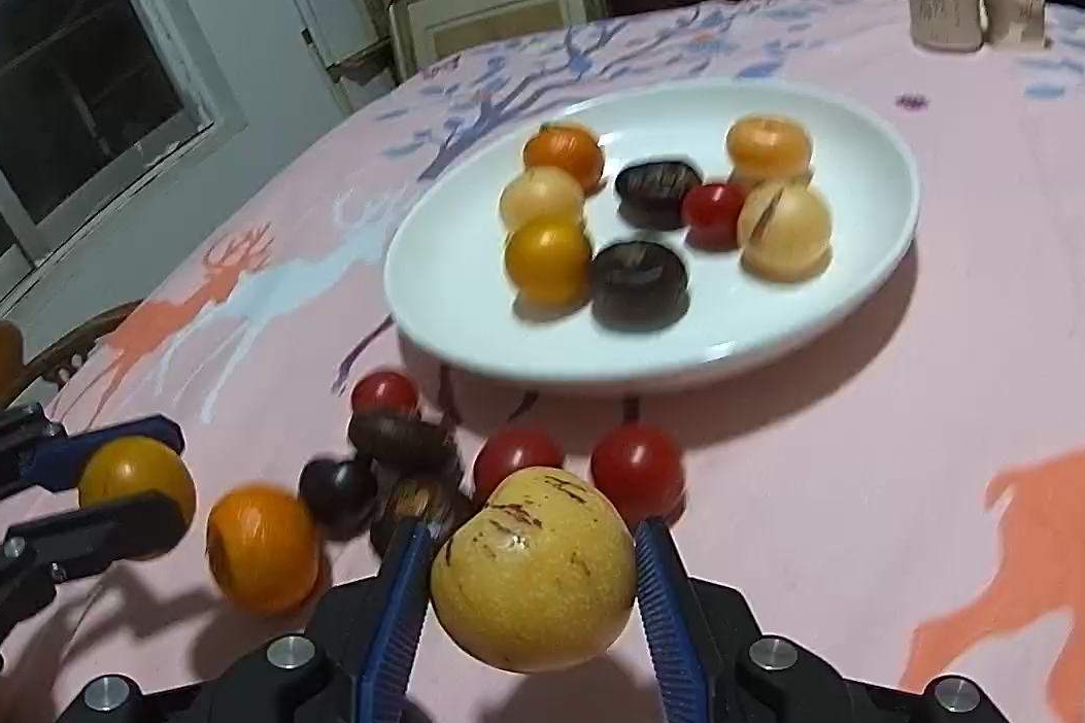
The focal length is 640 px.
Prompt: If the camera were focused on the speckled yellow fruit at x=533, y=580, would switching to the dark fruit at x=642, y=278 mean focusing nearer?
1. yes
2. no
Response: 2

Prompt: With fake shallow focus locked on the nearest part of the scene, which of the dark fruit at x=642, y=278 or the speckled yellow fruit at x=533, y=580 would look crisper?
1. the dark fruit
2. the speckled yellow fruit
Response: 2

